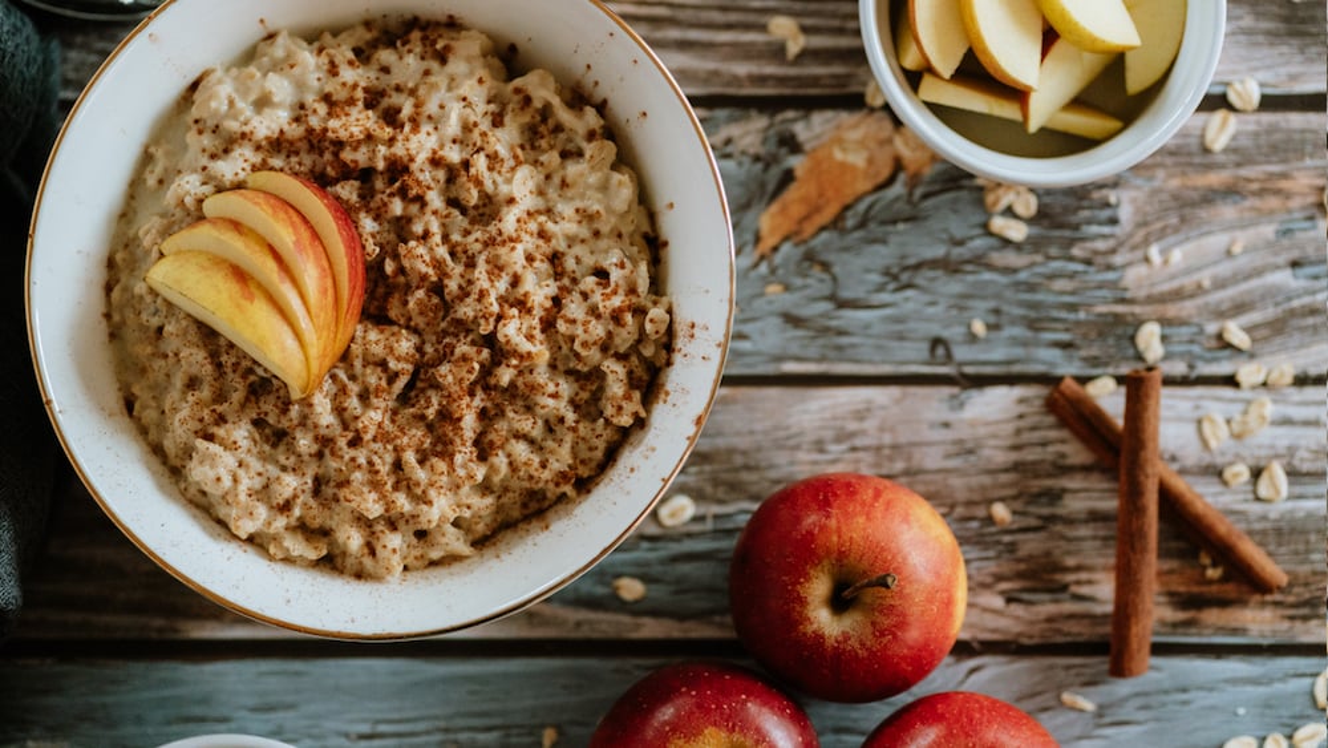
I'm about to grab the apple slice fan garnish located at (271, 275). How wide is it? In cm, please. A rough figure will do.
5 cm.
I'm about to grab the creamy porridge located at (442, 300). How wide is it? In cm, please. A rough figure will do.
16 cm.
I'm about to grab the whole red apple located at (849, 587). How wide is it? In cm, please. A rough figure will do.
7 cm.
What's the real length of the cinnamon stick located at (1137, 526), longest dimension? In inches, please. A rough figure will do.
4 in.
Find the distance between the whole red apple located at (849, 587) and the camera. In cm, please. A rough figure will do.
50 cm.
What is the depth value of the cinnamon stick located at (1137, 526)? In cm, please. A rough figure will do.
54 cm.
